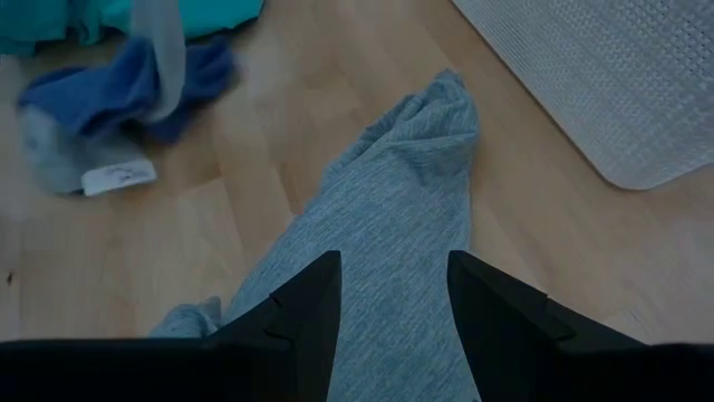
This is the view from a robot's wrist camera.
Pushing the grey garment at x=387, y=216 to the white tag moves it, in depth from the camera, farther
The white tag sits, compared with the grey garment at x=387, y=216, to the left in the photo.
